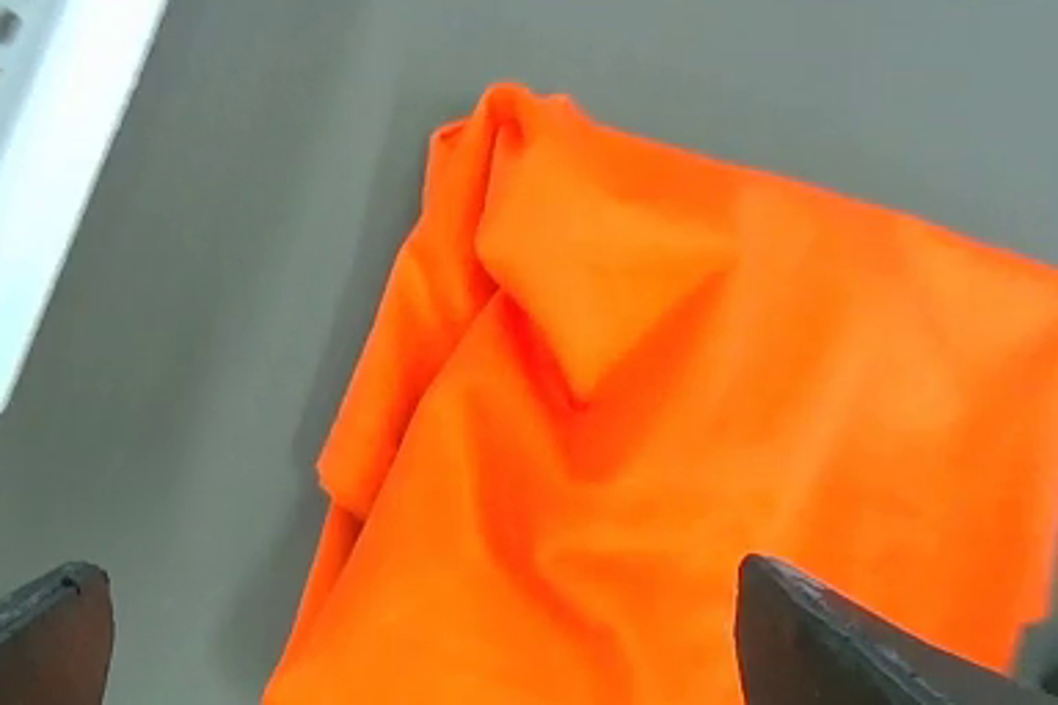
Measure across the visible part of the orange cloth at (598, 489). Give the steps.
Physical size ≈ 21.7 cm
Opposite edges: (346, 401), (1014, 635)
Size in the image = √((1014 − 346)² + (635 − 401)²) = 708 px
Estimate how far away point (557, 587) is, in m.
0.285
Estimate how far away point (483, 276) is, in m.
0.298
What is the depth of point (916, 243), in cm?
33.2
